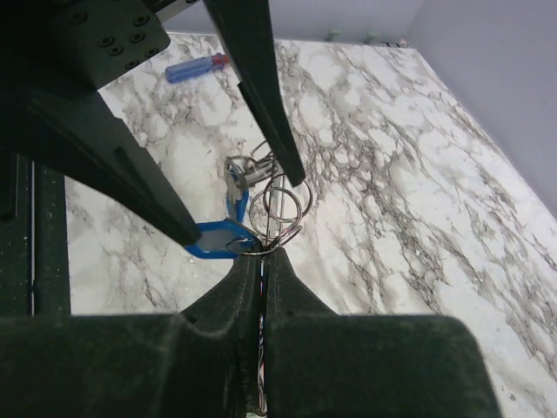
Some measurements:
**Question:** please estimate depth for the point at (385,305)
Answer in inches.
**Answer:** Around 15 in

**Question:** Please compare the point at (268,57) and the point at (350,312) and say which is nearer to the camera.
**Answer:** The point at (268,57)

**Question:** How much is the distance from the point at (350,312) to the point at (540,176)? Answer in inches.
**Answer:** Around 19 in

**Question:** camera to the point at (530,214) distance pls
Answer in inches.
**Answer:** Around 22 in

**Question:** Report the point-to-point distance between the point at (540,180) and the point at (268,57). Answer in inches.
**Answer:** Around 26 in

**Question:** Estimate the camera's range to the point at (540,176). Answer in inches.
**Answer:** Around 23 in

